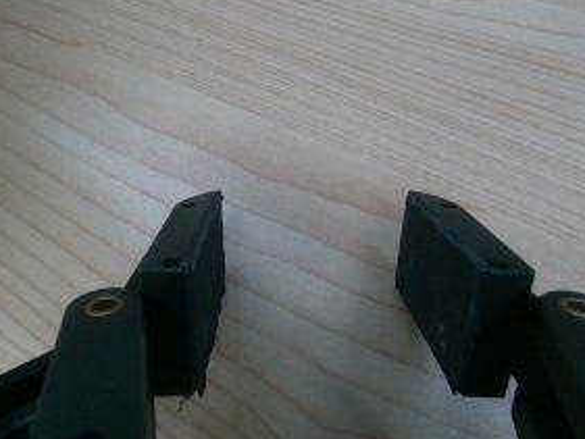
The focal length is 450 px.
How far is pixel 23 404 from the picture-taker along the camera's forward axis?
0.199 ft

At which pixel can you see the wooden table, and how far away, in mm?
(411, 63), 150 mm

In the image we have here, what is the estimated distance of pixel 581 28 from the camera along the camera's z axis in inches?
6.32

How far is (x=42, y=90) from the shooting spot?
0.140 m

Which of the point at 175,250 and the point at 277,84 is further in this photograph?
the point at 277,84

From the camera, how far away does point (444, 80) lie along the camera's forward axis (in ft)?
0.482

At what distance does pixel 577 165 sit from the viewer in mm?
132

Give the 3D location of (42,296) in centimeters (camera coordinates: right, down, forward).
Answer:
(-6.1, 1.9, 10.7)

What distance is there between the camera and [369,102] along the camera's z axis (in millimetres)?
141

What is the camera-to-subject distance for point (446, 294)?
3.10 inches

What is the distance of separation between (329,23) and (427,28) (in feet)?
0.112

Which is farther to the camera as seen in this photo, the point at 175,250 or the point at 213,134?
the point at 213,134

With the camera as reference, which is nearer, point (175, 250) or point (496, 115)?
point (175, 250)

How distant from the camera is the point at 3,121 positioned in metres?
0.133

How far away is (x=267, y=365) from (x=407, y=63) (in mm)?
106

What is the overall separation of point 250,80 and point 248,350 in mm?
85

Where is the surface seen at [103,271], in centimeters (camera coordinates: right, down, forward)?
(-4.8, 1.3, 11.1)

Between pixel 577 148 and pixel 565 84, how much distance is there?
0.026 metres
